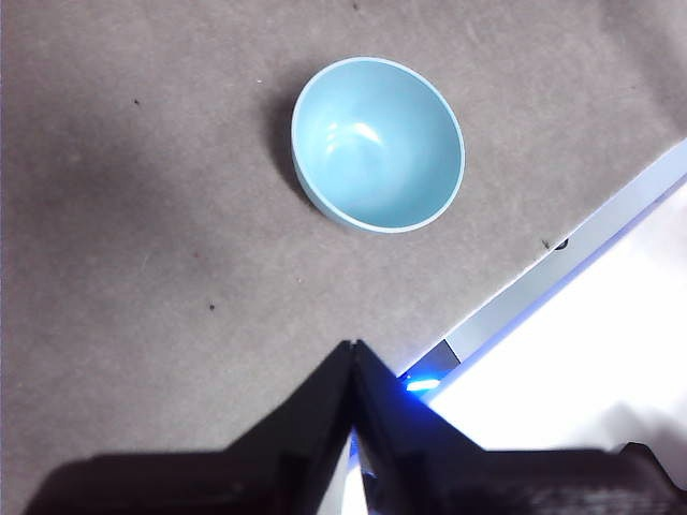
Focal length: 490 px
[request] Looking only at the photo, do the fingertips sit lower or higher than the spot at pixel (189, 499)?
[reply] Higher
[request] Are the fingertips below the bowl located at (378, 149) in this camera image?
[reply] Yes
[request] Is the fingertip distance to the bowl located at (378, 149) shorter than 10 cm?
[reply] No
